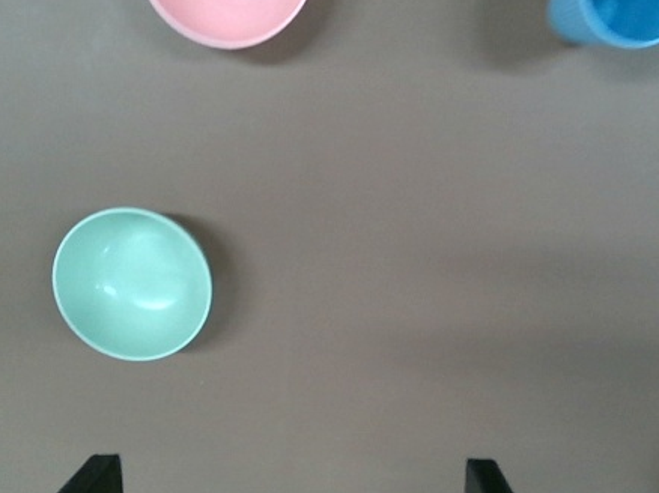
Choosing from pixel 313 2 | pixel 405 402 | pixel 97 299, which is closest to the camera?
pixel 313 2

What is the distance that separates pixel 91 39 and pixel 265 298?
0.893 feet

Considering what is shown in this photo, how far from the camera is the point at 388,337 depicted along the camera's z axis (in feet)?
1.815

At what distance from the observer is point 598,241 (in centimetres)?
52.6

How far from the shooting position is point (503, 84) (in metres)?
0.499

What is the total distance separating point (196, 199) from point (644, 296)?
425mm

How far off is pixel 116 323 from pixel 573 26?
1.500 feet

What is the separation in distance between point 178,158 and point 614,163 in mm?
387

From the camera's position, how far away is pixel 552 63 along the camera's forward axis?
494mm

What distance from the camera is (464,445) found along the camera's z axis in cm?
57.6

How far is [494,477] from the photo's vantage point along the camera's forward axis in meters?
0.132

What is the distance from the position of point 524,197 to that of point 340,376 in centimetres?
24.0

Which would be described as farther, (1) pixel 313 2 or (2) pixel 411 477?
(2) pixel 411 477

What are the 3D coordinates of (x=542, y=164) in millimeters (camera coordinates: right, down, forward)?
(188, -72, 513)

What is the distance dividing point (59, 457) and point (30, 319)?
5.95 inches

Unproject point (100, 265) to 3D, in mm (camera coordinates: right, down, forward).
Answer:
(-208, 17, 531)

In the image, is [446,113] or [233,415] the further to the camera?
[233,415]

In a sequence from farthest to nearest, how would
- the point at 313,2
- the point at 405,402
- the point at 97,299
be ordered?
1. the point at 405,402
2. the point at 97,299
3. the point at 313,2

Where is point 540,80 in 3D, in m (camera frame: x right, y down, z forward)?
(0.181, -0.142, 0.497)

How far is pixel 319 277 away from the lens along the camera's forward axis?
0.543 m

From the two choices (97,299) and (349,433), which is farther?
(349,433)

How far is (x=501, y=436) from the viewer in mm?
572

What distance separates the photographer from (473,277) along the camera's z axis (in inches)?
21.16
